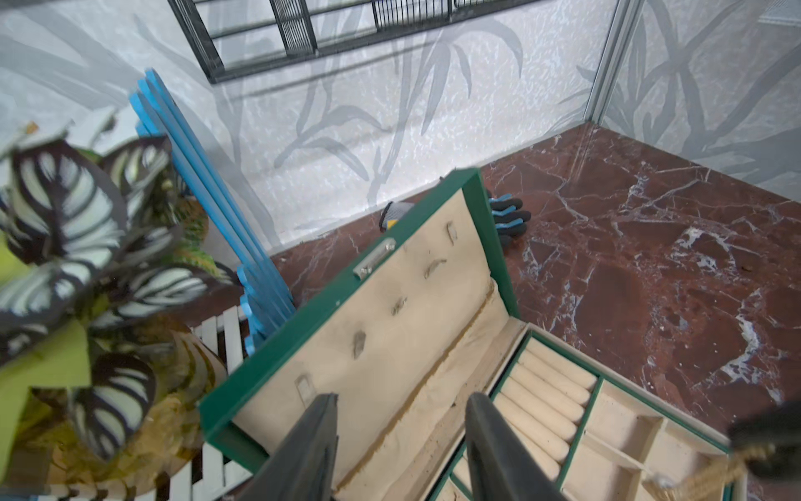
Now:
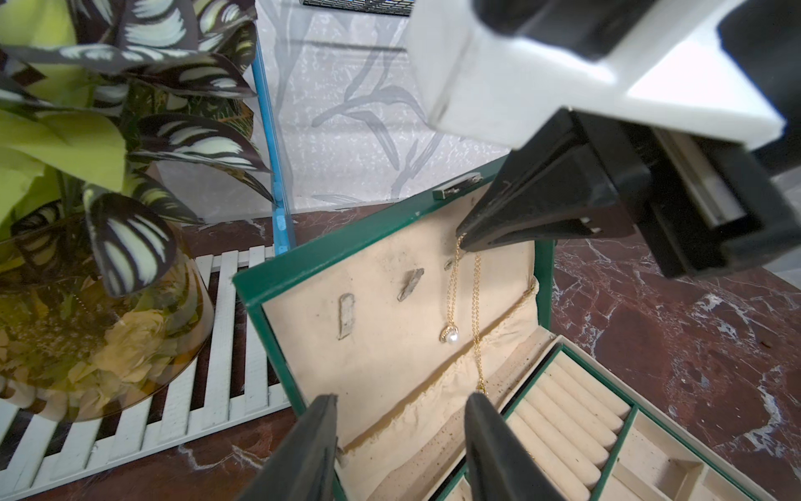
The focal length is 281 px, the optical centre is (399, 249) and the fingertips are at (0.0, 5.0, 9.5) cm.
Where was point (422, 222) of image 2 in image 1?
[352, 297]
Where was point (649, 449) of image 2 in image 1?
[619, 411]
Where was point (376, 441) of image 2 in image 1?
[364, 473]
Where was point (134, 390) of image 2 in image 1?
[175, 460]
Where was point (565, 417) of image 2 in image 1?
[537, 402]
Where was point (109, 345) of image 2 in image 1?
[143, 434]
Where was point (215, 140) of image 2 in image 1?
[166, 273]
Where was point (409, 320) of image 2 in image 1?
[368, 368]
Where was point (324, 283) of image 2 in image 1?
[279, 377]
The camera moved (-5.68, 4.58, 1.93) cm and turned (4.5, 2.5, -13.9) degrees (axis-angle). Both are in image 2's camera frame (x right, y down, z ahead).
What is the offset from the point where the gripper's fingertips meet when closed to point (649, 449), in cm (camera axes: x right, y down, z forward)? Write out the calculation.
Same point in image 1: (619, 411)
Lens distortion: small
With the camera's turn undone = (619, 411) rotated by (-4.5, -2.5, 13.9) degrees = (563, 485)
Shift in x = 563 - 649 = -86 px
Pixels from centre = 563 - 399 = 164 px
Depth = (focal length * move right - pixels from centre * move ahead) / shift = (281 * (-5.68) - 164 * 1.93) / (-86) = (-1596.08 - 316.52) / (-86) = -1912.6 / (-86) = 22.2 cm
Right of the camera ~ 19.9 cm
Down from the camera ~ 14.9 cm
Offset = (right, down, depth) - fingertips = (19.9, 14.9, 22.2) - (0.0, 5.0, 9.5) = (19.9, 9.9, 12.7) cm
Between the fingers? no
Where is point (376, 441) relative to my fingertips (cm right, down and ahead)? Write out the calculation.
Same point in image 1: (364, 473)
Lens distortion: small
With the camera's turn undone = (364, 473) rotated by (-4.5, -2.5, 13.9) degrees = (289, 496)
Shift in x = 289 - 376 = -87 px
Pixels from centre = 289 - 399 = -110 px
Depth = (focal length * move right - pixels from centre * move ahead) / shift = (281 * (-5.68) - (-110) * 1.93) / (-87) = (-1596.08 - (-212.3)) / (-87) = -1383.78 / (-87) = 15.9 cm
Right of the camera ~ -1.3 cm
Down from the camera ~ 10.2 cm
Offset = (right, down, depth) - fingertips = (-1.3, 10.2, 15.9) - (0.0, 5.0, 9.5) = (-1.3, 5.2, 6.4) cm
Between the fingers? no
